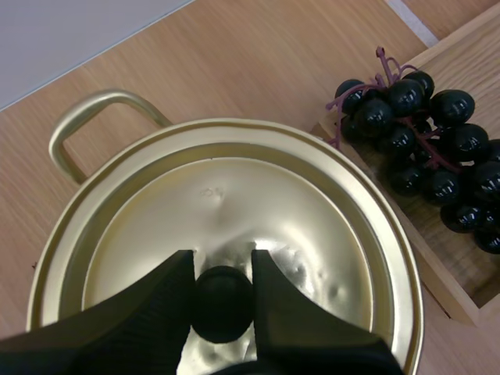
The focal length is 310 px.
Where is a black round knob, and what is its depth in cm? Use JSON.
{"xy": [223, 308], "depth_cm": 11.2}
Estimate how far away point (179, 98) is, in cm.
23.1
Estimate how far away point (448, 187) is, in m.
0.157
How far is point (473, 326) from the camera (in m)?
0.202
